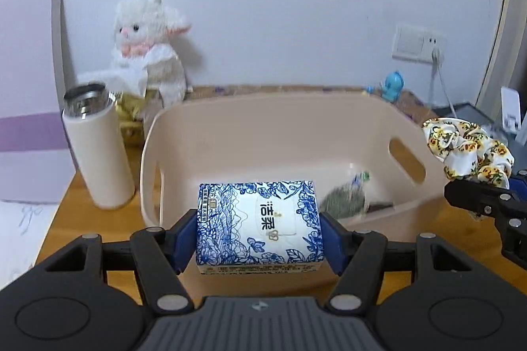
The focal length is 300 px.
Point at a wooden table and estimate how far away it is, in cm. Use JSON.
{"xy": [74, 204], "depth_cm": 34.6}
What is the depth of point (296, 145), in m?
0.409
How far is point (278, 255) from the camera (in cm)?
12.7
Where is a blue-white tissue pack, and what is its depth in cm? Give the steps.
Location: (259, 224)
Opposite edges: (197, 230), (320, 225)
Size in pixels = sqrt((320 - 197)^2 + (230 - 225)^2) = 123 px
Real size ≈ 5.8 cm
Distance from the camera = focal length * real size / size in pixels = 300 * 5.8 / 123 = 14.1 cm
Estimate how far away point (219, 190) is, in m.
0.144
